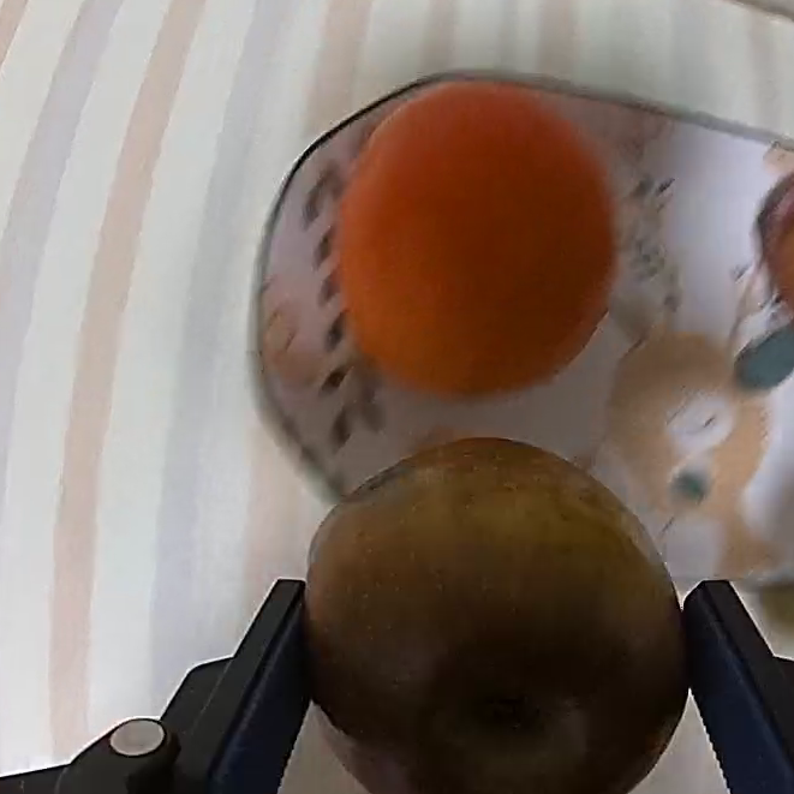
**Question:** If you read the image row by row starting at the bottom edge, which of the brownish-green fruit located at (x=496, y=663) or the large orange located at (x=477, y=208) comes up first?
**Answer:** the brownish-green fruit

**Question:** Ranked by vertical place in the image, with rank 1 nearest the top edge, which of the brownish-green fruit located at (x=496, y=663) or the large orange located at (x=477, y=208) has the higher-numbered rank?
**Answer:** the brownish-green fruit

